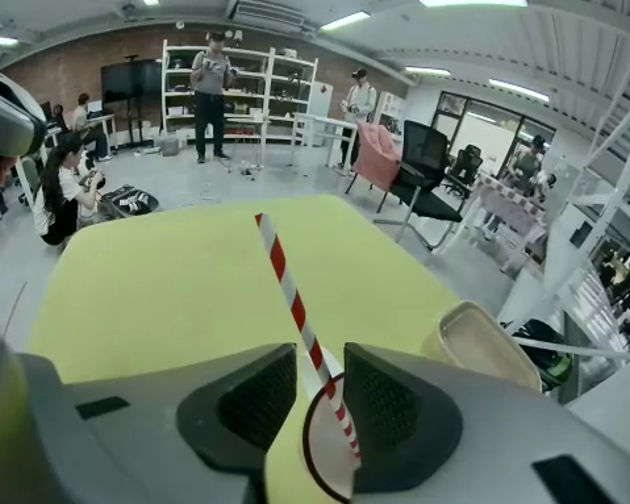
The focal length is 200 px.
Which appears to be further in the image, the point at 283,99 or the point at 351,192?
the point at 283,99

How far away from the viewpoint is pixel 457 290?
53.37 inches

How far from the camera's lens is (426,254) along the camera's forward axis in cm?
166.2

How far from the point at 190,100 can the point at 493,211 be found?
5.231m

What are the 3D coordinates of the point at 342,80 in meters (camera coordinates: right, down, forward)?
(0.668, -4.205, 3.927)

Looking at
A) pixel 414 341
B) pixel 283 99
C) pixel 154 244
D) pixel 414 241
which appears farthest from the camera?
pixel 283 99

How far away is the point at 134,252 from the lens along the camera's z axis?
266 mm

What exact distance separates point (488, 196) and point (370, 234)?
89.66 inches

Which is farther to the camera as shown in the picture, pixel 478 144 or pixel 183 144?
pixel 478 144

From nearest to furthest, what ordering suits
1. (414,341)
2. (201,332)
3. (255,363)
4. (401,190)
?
(255,363)
(201,332)
(414,341)
(401,190)

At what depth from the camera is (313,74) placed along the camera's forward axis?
3400mm

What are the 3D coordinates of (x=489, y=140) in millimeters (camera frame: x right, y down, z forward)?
(4431, -2811, 3603)

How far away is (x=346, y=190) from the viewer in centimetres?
252.6

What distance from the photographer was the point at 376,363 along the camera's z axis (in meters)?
0.077

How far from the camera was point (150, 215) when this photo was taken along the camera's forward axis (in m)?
0.342

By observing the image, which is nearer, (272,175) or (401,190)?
(401,190)

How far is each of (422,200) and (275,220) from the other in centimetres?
140.2

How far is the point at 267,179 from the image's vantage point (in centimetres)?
240.3

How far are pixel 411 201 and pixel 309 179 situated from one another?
161.8 centimetres

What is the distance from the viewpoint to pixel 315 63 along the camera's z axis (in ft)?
10.611

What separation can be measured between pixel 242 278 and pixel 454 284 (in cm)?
167.7

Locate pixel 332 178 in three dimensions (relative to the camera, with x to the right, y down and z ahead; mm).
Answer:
(252, -1096, 2831)

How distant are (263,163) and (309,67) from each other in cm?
286.0
